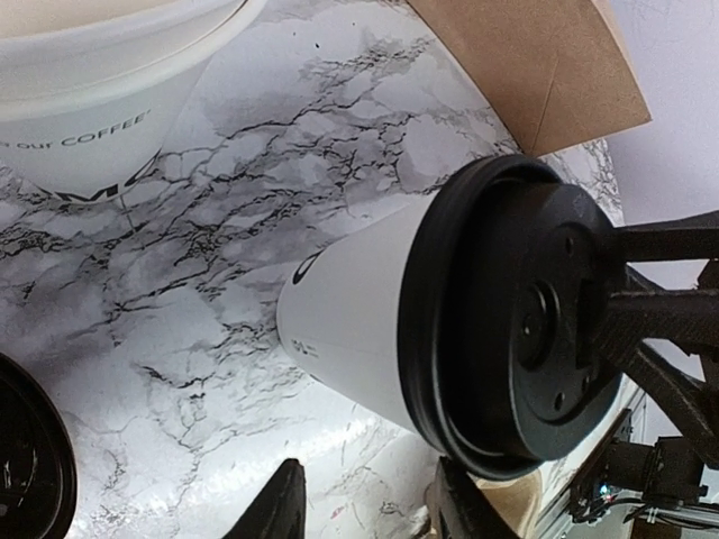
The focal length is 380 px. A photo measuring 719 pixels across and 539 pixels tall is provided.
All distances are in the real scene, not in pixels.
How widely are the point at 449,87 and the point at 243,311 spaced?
0.216 meters

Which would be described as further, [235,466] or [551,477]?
[551,477]

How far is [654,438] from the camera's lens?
521 millimetres

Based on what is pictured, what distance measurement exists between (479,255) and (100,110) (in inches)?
2.93

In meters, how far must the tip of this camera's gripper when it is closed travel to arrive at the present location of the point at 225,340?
0.092

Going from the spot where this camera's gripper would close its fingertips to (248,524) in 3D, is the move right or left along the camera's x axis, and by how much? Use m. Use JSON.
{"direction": "left", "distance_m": 0.024}

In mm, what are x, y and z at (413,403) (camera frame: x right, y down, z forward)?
(9, 25, 73)

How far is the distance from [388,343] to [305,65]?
17.4 centimetres

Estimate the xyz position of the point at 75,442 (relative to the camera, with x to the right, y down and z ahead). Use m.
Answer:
(-0.119, 0.068, 0.113)

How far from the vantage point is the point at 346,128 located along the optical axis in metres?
0.199

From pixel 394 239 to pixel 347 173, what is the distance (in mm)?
120

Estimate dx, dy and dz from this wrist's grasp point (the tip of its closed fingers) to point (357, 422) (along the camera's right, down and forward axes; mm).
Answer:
(-6, 24, 97)

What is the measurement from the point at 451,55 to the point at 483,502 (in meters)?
0.297

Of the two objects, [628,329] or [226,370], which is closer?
[628,329]

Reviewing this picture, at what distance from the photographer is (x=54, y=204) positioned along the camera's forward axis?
116 millimetres

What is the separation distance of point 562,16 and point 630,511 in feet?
2.610

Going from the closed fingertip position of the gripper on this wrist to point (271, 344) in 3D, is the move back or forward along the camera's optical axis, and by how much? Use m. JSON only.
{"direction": "forward", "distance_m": 0.075}

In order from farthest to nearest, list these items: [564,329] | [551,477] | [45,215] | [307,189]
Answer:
1. [551,477]
2. [307,189]
3. [45,215]
4. [564,329]

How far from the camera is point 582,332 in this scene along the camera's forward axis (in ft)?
0.293

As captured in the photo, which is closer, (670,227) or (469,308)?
(469,308)

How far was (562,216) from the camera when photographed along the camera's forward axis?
0.080 metres

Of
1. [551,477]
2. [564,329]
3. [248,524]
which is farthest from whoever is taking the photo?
[551,477]

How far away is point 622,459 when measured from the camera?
1.183ft

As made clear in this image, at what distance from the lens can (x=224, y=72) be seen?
160 millimetres

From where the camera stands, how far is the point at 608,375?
0.099m

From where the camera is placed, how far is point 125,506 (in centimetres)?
12.1

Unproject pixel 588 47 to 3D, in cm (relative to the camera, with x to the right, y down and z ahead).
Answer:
(15.4, -15.9, 19.9)
